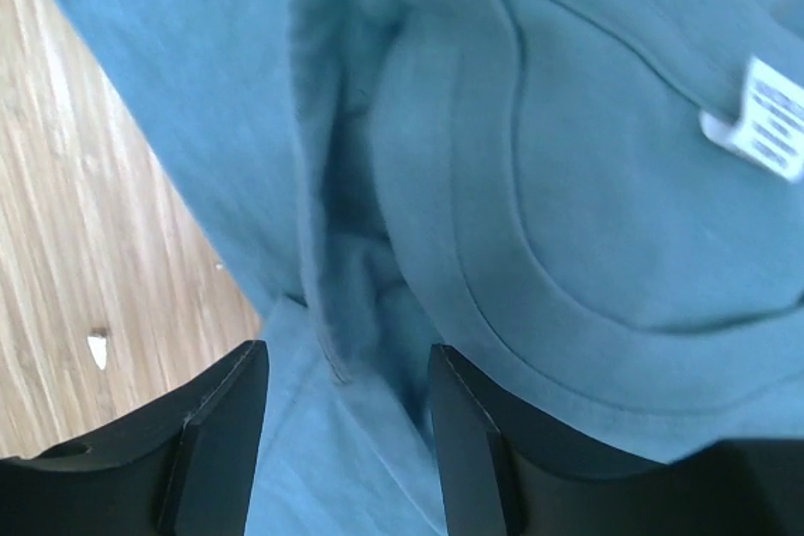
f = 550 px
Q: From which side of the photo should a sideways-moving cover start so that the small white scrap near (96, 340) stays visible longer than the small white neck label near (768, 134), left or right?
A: right
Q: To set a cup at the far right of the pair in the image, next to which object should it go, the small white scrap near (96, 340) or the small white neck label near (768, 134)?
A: the small white neck label
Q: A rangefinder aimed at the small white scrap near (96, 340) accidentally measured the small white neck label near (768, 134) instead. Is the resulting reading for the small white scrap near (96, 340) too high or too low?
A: too low
